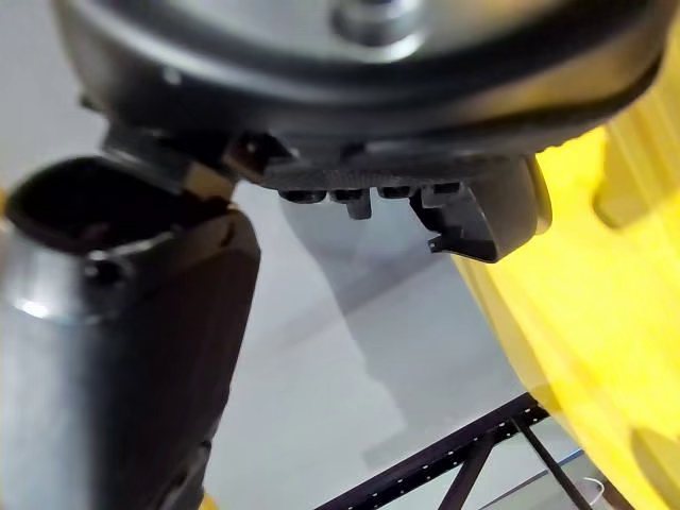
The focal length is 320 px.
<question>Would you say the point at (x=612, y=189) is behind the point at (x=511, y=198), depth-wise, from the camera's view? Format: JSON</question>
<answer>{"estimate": true}</answer>
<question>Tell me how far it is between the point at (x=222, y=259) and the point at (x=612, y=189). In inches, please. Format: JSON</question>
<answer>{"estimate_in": 7.2}</answer>
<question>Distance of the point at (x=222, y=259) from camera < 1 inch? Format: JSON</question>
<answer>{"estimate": false}</answer>
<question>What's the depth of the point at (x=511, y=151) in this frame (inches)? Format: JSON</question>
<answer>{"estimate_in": 2.5}</answer>
